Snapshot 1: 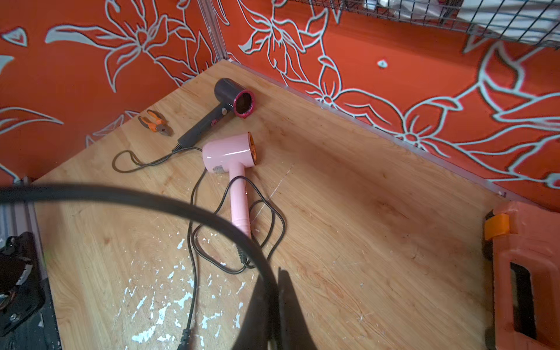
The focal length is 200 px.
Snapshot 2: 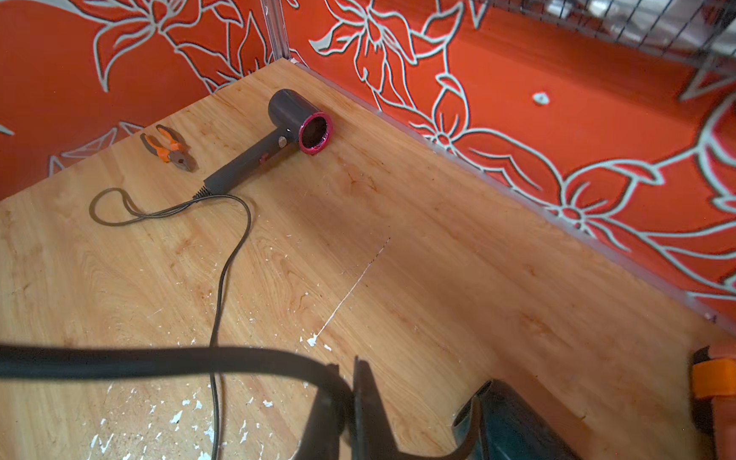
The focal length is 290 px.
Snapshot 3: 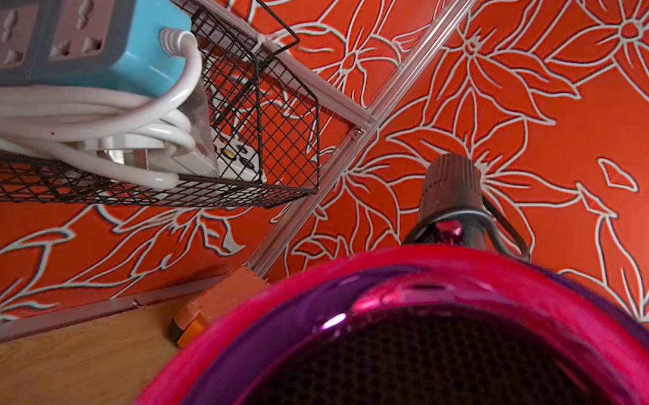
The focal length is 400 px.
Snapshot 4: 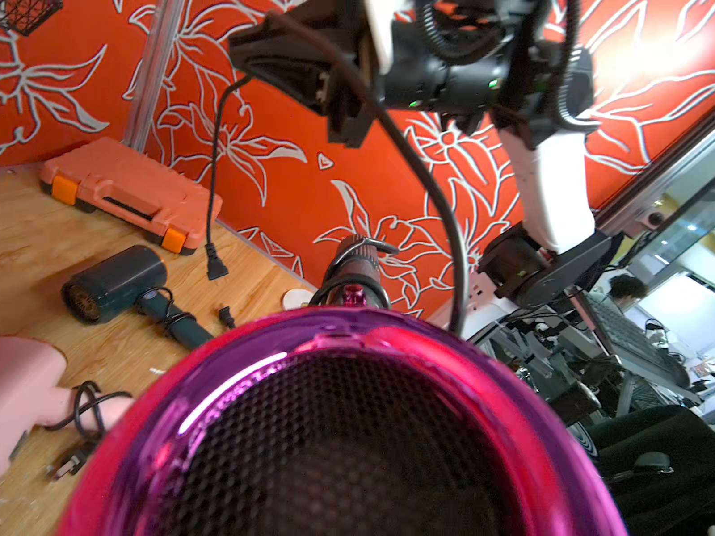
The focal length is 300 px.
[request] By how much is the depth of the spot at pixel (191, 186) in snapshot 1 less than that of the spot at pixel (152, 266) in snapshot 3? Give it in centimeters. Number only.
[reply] 25.5
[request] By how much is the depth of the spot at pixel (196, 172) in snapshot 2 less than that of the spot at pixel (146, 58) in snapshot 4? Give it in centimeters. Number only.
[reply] 13.5
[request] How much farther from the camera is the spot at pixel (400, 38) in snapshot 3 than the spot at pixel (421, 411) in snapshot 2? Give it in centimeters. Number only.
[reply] 41.7
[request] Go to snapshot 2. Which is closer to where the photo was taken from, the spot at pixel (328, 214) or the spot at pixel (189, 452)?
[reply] spot at pixel (189, 452)
